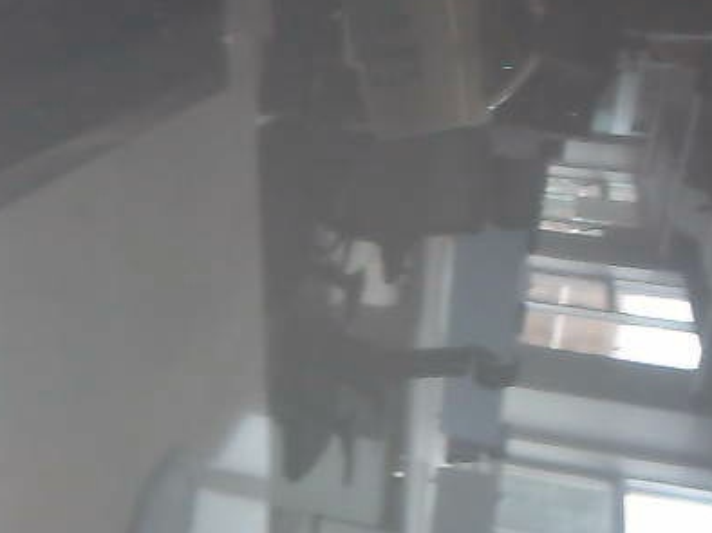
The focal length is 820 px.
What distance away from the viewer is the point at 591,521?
33.4cm

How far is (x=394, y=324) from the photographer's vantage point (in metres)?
0.318

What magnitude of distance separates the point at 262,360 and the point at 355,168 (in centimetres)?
9.5

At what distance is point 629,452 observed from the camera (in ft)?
1.043

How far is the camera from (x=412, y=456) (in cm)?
34.3

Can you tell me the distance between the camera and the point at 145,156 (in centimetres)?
31.4

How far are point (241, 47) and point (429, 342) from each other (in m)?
0.128

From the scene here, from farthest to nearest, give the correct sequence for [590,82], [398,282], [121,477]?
1. [121,477]
2. [398,282]
3. [590,82]

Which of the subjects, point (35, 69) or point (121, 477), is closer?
point (35, 69)

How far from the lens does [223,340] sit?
13.41 inches

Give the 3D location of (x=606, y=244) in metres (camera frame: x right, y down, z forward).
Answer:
(0.087, -0.008, 0.287)

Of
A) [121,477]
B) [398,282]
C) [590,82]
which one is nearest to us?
[590,82]

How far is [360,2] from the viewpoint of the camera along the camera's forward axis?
0.269m

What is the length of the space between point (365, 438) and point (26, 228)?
165mm

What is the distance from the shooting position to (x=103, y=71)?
303 millimetres

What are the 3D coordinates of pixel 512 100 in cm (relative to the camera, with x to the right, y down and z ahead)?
(5.1, -5.4, 27.1)

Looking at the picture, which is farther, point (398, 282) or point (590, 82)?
point (398, 282)

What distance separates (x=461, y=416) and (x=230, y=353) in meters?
0.099

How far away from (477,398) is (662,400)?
6.9 centimetres

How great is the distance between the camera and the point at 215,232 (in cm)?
32.0

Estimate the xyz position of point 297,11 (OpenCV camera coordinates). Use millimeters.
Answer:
(-19, -84, 276)

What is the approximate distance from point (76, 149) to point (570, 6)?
187 mm
